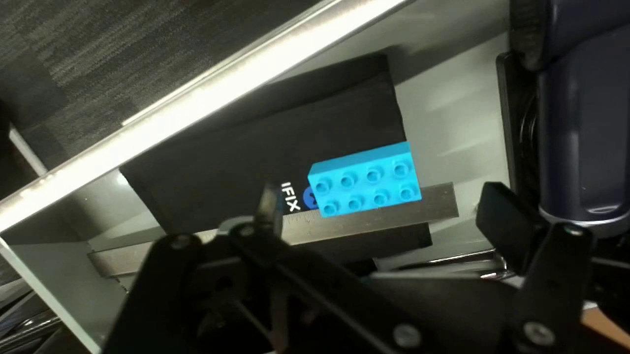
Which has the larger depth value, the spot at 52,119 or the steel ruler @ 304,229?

The spot at 52,119

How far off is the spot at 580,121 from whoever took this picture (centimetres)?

20 centimetres

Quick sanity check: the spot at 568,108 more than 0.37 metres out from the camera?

No

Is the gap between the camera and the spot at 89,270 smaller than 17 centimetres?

No

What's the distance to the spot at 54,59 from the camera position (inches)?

46 inches

